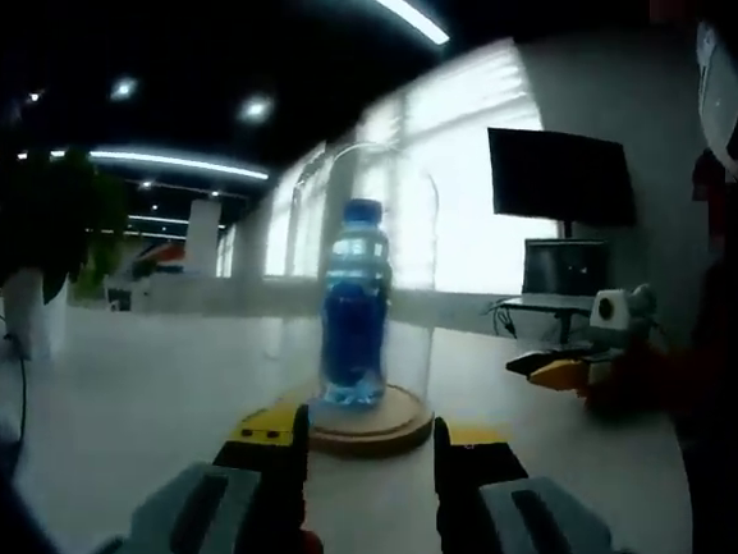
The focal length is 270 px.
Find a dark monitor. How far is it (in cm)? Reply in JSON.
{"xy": [560, 266], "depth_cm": 87.7}
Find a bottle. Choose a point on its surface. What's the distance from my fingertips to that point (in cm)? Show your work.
Where the fingertips would meet: at (377, 401), depth ≈ 12.4 cm
Bottle: at (358, 270), depth ≈ 25.3 cm
Ahead = object depth − fingertip depth = 25.3 − 12.4 = 12.9 cm
Right of the fingertips ≈ -2.0 cm
Down from the fingertips ≈ -7.5 cm
Total distance = √(ahead² + right² + down²) = √(12.9² + (-2.0)² + (-7.5)²) = 15.1 cm
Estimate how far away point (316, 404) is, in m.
0.259
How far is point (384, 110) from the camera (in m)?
2.200
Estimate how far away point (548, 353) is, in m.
0.275
